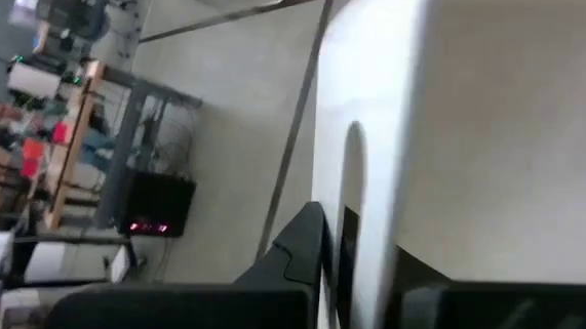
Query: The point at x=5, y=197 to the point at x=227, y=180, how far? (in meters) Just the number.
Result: 1.71
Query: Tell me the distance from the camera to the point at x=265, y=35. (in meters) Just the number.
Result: 2.41
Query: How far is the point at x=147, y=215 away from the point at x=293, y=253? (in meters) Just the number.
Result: 2.79
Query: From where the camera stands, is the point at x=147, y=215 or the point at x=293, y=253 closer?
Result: point at x=293, y=253
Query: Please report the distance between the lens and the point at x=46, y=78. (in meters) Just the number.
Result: 2.50
